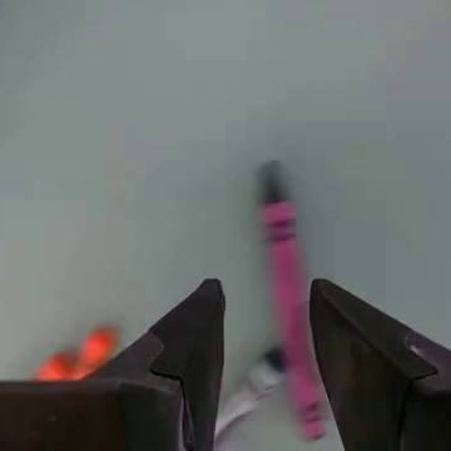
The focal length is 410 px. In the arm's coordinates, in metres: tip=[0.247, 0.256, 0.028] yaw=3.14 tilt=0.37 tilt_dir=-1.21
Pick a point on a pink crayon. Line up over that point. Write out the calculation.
Pink crayon: at (283, 313)
Where the gripper would land: (271, 282)
Error right in the image ≈ 0.004 m
Error up in the image ≈ -0.011 m
Image right, in the arm's axes = (cos(yaw), sin(yaw)) = (cos(3.14), sin(3.14)) = (-1.000, 0.002)
Image up, in the arm's axes = (-sin(yaw), cos(yaw)) = (-0.002, -1.000)
Move = error right × image right + error up × image up = 0.004 × (-1.000, 0.002) + (-0.011) × (-0.002, -1.000) = (-0.004, 0.011) m
Target = tip + move = (0.247, 0.256) + (-0.004, 0.011) = (0.243, 0.267) m
Length of the move = √((-0.004)² + 0.011²) = 0.012 m
Already lined up (within 0.02 m)? 0.012 < 0.02, so yes
